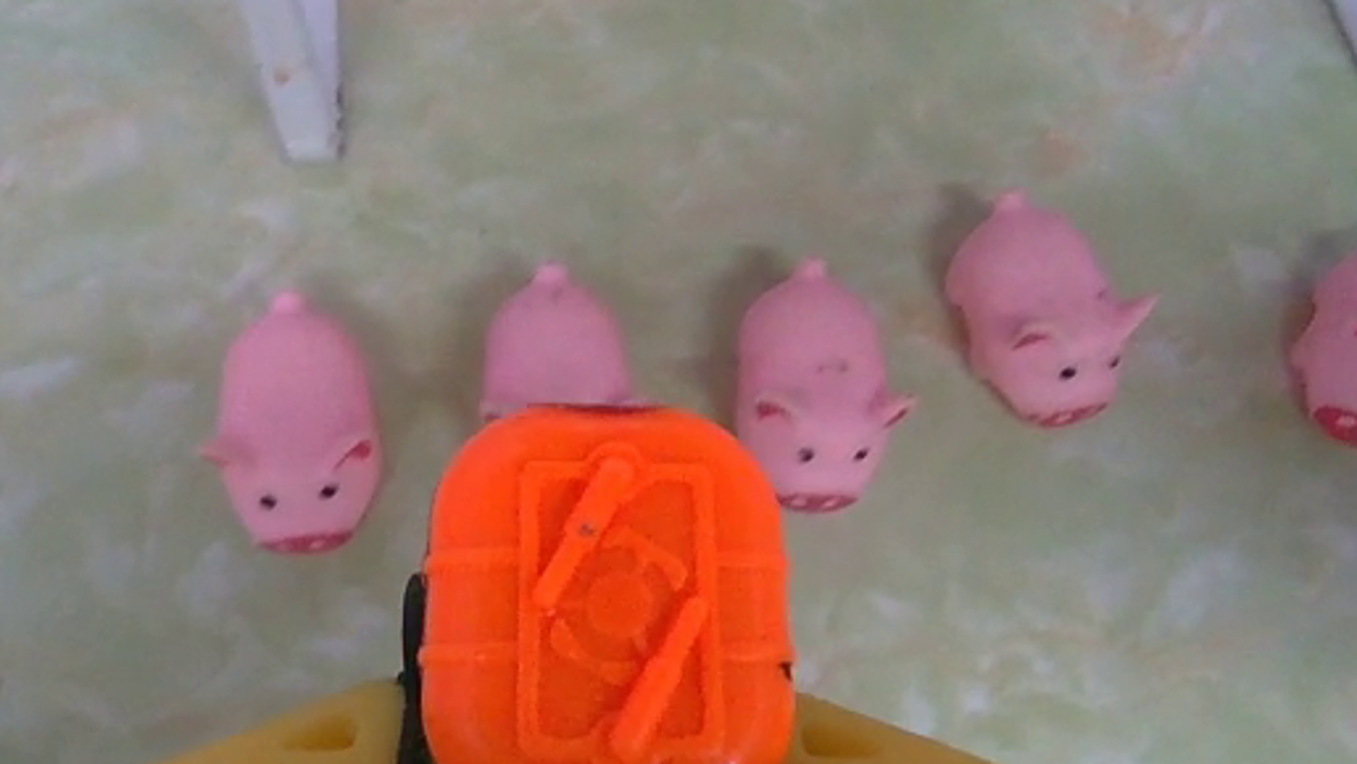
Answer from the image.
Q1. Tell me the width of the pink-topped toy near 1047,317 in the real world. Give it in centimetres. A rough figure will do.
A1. 4cm

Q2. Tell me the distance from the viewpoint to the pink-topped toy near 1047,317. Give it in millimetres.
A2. 214mm

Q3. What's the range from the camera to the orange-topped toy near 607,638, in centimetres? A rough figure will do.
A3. 7cm

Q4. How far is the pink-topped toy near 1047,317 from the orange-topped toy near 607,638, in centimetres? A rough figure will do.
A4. 18cm

